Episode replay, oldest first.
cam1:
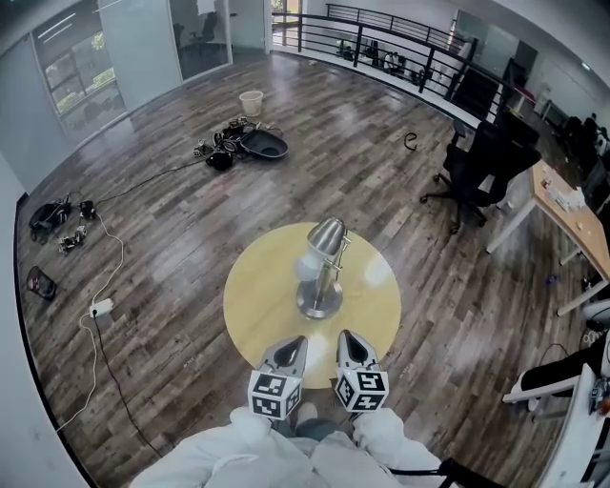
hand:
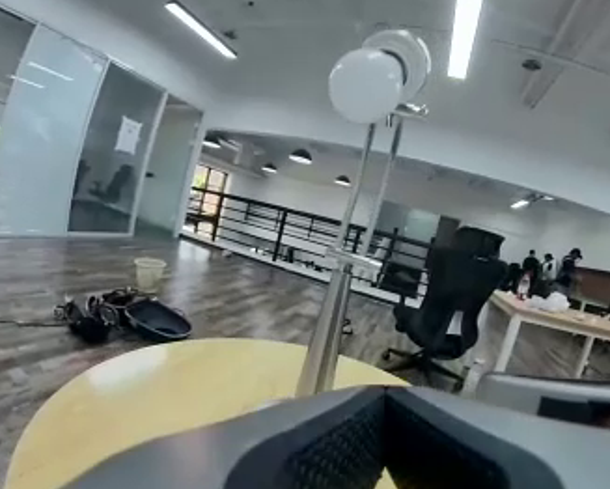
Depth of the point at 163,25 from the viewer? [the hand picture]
363 centimetres.

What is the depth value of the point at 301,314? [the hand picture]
Roughly 285 centimetres.

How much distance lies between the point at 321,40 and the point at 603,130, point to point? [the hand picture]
My estimate is 450 centimetres.

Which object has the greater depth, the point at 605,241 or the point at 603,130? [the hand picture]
The point at 605,241 is deeper.

